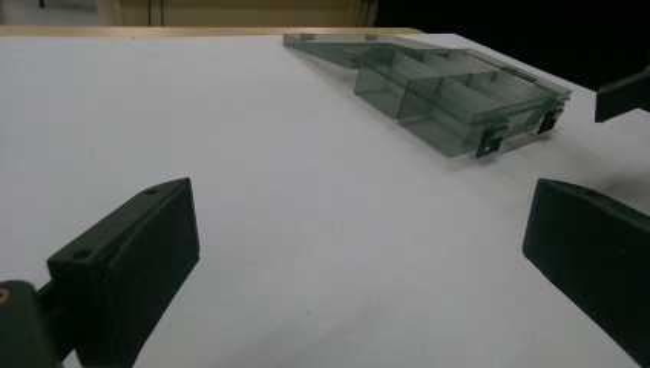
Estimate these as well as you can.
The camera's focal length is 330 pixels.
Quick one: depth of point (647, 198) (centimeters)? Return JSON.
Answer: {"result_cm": 28.8}
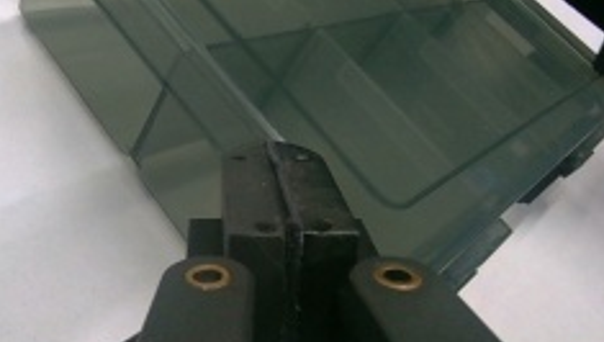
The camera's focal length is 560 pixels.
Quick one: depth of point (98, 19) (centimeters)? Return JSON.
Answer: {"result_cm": 13.3}
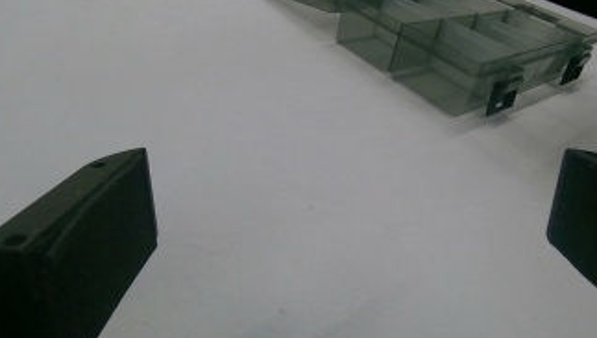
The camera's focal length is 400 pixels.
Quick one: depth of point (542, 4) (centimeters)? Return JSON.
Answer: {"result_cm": 55.0}
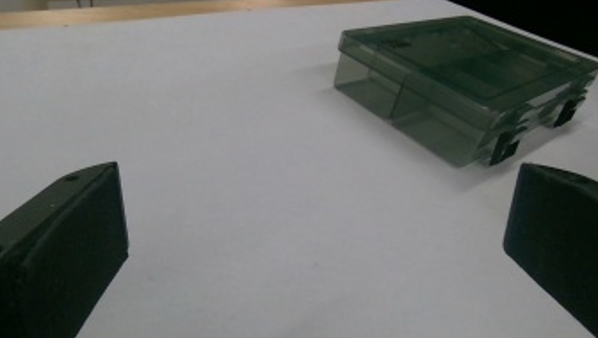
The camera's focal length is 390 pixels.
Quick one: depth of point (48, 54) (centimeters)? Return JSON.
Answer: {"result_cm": 28.4}
